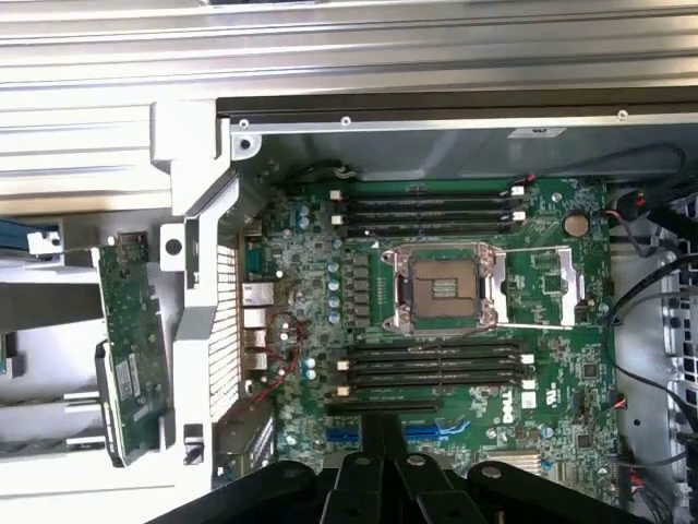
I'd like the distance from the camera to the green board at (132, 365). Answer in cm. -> 31.0 cm
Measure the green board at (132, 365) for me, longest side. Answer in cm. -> 15.7 cm
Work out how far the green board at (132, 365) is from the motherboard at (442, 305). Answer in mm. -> 243 mm
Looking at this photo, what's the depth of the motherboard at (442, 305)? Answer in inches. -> 14.1 in
